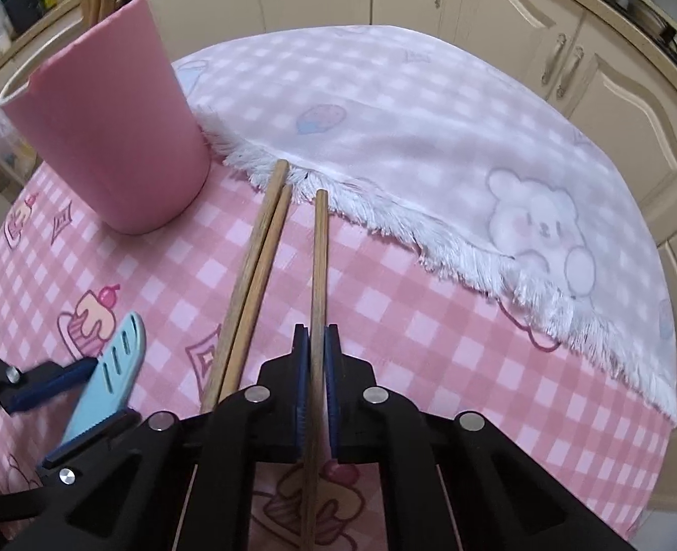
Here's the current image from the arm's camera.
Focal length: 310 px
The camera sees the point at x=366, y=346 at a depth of 0.128 m.
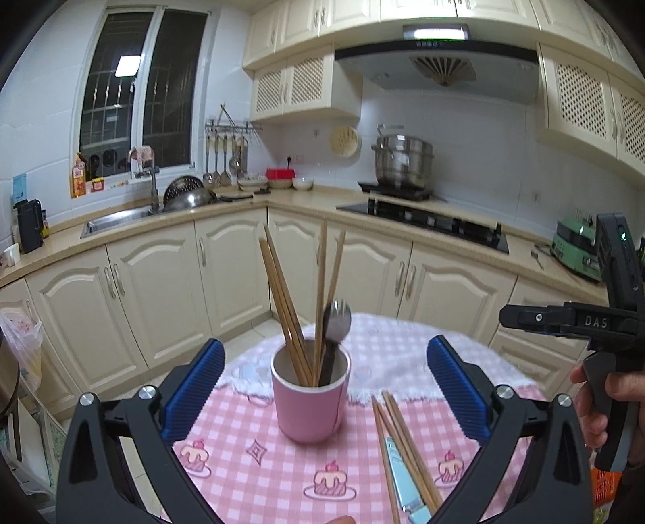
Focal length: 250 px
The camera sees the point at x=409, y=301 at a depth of 0.935 m.
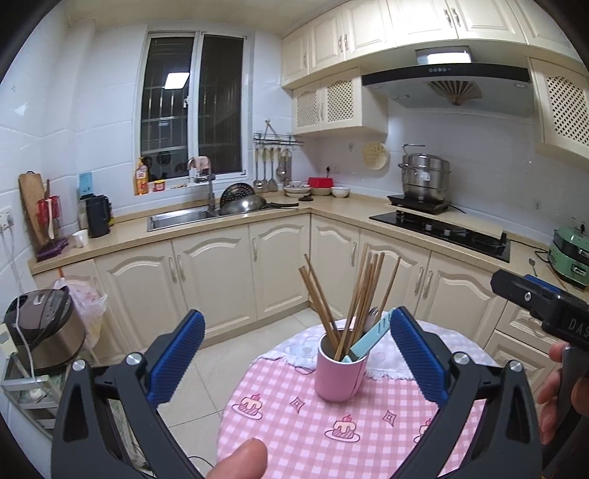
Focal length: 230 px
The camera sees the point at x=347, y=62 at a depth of 1.059 m.
